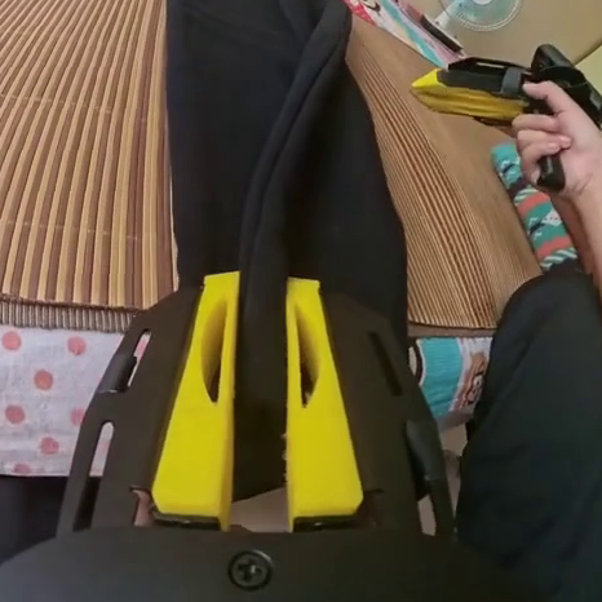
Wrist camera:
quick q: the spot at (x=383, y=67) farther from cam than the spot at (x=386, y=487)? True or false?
true
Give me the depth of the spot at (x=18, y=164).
approx. 16.0 centimetres
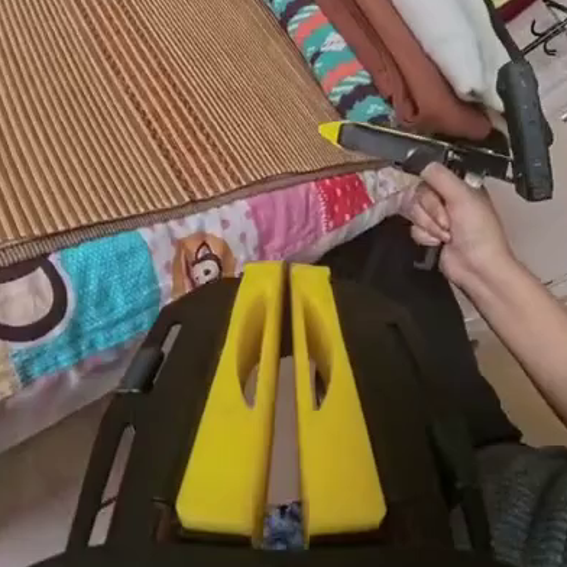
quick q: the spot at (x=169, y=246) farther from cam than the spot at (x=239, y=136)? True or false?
false
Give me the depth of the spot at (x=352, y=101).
approx. 58.0 centimetres
